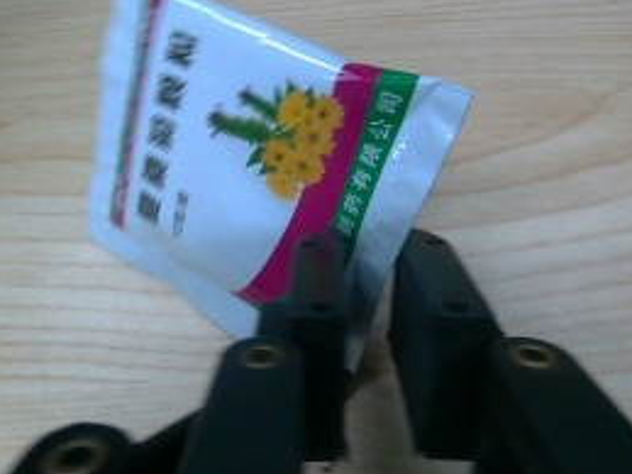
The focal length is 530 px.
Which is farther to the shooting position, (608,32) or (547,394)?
(608,32)

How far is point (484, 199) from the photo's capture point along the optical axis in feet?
0.461

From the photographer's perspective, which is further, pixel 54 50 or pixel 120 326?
pixel 54 50

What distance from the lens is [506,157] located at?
0.483 ft

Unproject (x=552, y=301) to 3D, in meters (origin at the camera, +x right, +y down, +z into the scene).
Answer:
(0.056, 0.015, 0.124)

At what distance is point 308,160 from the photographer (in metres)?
0.096

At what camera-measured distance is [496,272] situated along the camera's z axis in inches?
5.08

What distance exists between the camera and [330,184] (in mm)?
96

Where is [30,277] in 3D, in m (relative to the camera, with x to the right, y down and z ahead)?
(-0.076, 0.011, 0.139)

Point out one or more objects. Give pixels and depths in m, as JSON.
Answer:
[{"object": "white sachet", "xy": [250, 167], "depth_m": 0.108}]

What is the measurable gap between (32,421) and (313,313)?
85 millimetres

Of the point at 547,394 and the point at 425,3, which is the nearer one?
the point at 547,394

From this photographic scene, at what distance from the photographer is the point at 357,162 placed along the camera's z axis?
0.093 m

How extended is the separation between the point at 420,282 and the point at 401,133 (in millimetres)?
26

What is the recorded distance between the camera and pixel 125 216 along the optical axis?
0.137m

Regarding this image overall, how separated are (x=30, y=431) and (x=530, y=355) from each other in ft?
0.355

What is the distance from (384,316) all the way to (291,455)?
0.059m

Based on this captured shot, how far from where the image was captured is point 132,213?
135mm
